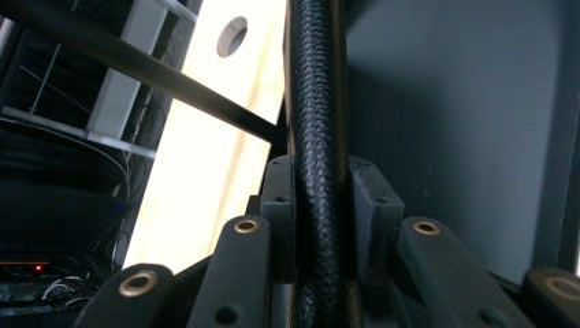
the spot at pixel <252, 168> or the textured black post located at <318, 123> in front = textured black post located at <318, 123>
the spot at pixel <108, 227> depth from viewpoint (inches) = 55.9
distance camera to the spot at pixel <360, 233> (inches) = 3.3
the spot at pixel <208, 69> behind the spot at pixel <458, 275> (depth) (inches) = 11.0
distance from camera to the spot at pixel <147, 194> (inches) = 13.7
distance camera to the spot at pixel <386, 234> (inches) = 3.1
